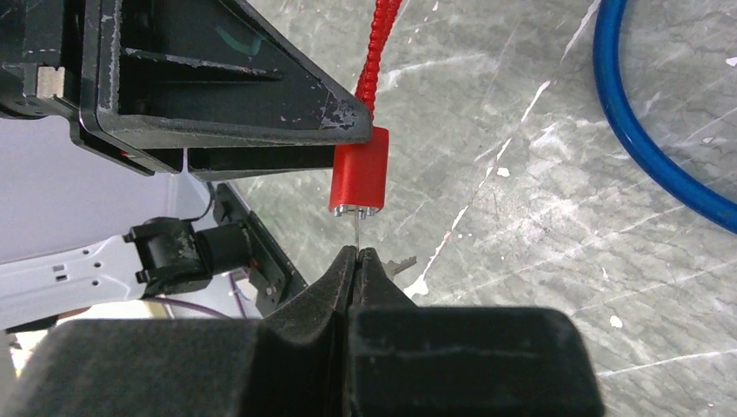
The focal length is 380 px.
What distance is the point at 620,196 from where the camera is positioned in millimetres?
210

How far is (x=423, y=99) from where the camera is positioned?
0.292m

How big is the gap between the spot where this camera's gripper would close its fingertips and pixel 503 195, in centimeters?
14.7

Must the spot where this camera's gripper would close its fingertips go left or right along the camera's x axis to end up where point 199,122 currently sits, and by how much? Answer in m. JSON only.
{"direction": "left", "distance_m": 0.049}

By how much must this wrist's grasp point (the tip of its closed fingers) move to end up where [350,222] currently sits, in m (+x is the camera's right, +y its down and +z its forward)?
(-0.019, -0.003, 0.229)

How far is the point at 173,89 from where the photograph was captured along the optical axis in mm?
126

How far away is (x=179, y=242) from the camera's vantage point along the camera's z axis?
0.439 metres

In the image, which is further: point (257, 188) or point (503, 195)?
point (257, 188)

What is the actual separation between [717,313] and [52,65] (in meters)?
0.293

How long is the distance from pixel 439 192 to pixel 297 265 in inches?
9.31

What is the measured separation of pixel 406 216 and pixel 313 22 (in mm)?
212

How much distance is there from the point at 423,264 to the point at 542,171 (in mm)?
127

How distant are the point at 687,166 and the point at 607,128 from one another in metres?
0.042

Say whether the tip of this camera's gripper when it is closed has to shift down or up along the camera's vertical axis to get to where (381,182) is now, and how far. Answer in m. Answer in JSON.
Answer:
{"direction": "up", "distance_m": 0.028}

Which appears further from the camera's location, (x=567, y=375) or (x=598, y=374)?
(x=598, y=374)

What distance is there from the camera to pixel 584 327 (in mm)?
236

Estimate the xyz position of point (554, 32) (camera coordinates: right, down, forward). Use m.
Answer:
(0.105, -0.102, 0.220)

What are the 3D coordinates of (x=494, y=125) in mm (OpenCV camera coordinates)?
(81, -55, 255)

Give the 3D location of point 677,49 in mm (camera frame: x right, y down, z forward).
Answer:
(148, -77, 183)

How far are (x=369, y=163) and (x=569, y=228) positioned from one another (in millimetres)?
156

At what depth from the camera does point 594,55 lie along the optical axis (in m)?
0.200

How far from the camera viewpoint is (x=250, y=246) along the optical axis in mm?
507

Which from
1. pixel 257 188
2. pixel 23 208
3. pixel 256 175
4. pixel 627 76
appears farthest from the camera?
pixel 23 208

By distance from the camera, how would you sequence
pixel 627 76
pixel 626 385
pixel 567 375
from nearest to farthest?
1. pixel 567 375
2. pixel 627 76
3. pixel 626 385

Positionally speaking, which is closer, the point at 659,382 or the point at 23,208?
the point at 659,382

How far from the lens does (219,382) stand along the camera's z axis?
30 millimetres

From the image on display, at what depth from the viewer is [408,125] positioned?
306mm
